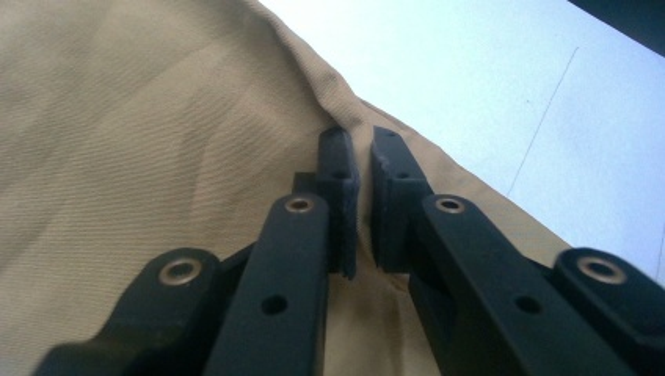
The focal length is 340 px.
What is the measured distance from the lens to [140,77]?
6.16 inches

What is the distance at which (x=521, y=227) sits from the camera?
0.180m

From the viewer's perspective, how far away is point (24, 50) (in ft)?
0.527

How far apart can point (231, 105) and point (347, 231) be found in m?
0.084

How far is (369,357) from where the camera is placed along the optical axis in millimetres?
129

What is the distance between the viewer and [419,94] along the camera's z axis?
21.0cm

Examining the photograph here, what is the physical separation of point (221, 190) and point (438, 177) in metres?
0.109

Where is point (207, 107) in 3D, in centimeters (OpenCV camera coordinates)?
(-5.3, -3.4, 14.5)

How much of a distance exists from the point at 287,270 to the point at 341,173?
3.8 cm

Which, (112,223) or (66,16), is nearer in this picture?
(112,223)

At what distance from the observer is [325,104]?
11.9cm

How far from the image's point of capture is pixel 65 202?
13.7 cm

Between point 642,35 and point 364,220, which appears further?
point 642,35

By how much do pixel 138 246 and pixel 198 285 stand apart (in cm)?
9.2

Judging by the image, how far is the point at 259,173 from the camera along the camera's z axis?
0.139 m

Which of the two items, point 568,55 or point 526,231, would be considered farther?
point 568,55

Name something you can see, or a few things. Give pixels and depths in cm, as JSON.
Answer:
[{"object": "cloth", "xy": [157, 141], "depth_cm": 14.4}]

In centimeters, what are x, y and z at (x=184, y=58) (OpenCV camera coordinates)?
(-6.8, -6.0, 15.7)
